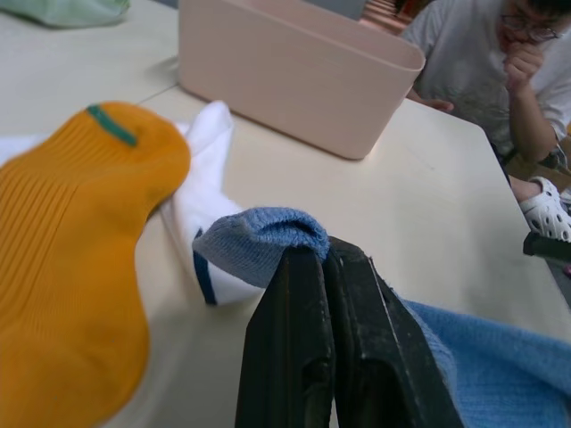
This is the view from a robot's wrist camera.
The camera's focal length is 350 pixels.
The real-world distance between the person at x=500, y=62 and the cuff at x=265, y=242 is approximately 112.5 cm.
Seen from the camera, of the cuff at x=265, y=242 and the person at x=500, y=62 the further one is the person.
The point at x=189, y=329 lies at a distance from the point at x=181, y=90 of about 27.4 cm.
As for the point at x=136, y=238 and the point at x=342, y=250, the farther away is the point at x=136, y=238.
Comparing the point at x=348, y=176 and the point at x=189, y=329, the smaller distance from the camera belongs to the point at x=189, y=329.
